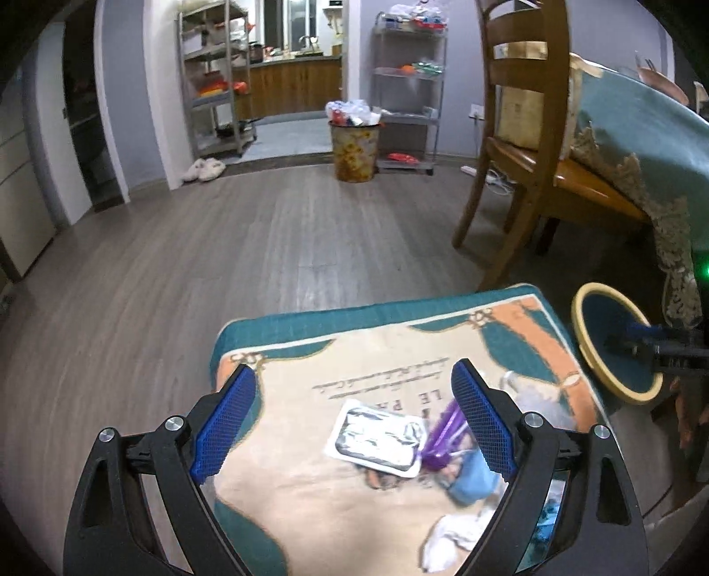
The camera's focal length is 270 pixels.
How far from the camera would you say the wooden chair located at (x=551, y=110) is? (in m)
Roughly 0.291 m from the viewpoint.
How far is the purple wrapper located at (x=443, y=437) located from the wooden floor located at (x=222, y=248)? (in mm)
approx 901 mm
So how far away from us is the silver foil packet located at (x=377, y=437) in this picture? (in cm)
Maybe 25.1 cm.
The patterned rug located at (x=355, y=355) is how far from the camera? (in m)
The patterned rug located at (x=355, y=355) sits about 0.330 m away.
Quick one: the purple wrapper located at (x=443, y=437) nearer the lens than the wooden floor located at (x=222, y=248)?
yep
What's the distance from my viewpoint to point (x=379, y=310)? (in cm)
The depth is 37.5 cm.
